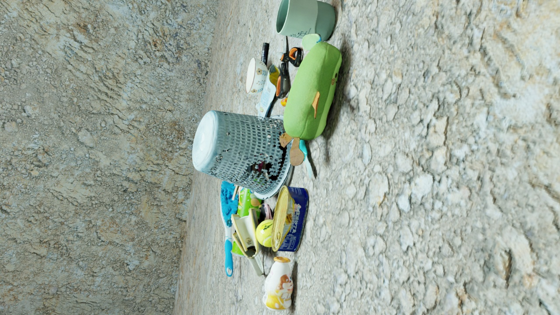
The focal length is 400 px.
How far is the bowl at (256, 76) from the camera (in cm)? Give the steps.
Opposite edges: (260, 60), (250, 94)
Actual span parallel to the image plane ≈ 11.2 cm
Apparent span = sqrt((260 - 250)^2 + (94 - 60)^2) = 35 px
Depth = focal length * actual span / apparent span = 400 * 11.2 / 35 = 128.0 cm
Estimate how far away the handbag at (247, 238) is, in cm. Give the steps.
Opposite edges: (250, 208), (259, 276)
Actual span parallel to the image plane ≈ 18.0 cm
Apparent span = sqrt((259 - 250)^2 + (276 - 208)^2) = 69 px
Depth = focal length * actual span / apparent span = 400 * 18.0 / 69 = 104.3 cm
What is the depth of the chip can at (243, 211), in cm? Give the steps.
Opposite edges: (242, 186), (240, 256)
Actual span parallel to the image plane ≈ 20.3 cm
Apparent span = sqrt((242 - 240)^2 + (256 - 186)^2) = 70 px
Depth = focal length * actual span / apparent span = 400 * 20.3 / 70 = 116.0 cm
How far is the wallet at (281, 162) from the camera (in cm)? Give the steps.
Opposite edges: (285, 146), (270, 179)
Actual span parallel to the image plane ≈ 9.3 cm
Apparent span = sqrt((285 - 270)^2 + (179 - 146)^2) = 36 px
Depth = focal length * actual span / apparent span = 400 * 9.3 / 36 = 103.3 cm
